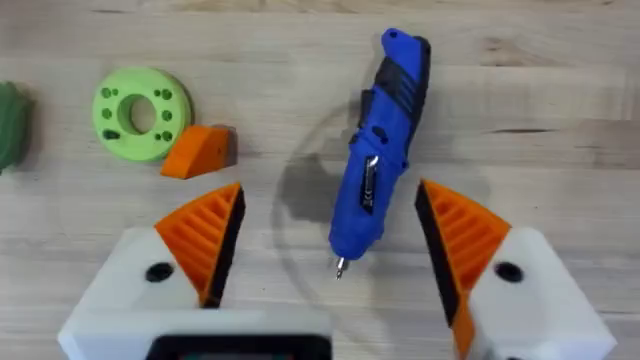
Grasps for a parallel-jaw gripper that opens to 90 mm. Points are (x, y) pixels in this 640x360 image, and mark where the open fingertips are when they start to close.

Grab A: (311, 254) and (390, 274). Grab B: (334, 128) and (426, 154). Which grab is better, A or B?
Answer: B

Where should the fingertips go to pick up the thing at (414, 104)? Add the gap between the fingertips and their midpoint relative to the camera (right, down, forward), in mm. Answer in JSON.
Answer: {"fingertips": [[337, 139], [420, 158]], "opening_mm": 78, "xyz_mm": [50, -24, 337]}

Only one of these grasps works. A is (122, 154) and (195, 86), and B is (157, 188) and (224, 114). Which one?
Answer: B

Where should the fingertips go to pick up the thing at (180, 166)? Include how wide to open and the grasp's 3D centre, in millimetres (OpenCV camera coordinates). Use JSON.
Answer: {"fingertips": [[154, 150], [232, 162]], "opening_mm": 66, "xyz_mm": [-108, -15, 301]}

